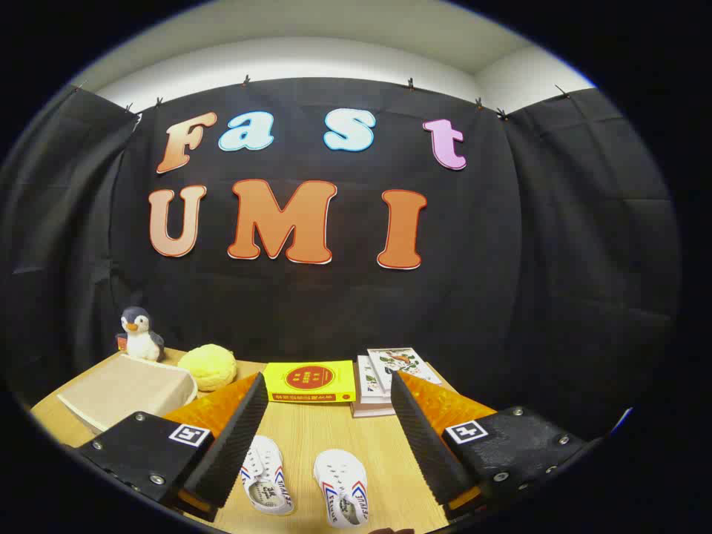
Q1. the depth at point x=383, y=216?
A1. around 0.797 meters

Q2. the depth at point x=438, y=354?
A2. around 0.844 meters

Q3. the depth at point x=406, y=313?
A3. around 0.824 meters

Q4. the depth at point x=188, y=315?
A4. around 0.743 meters

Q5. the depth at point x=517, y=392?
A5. around 0.860 meters

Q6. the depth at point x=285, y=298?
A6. around 0.779 meters

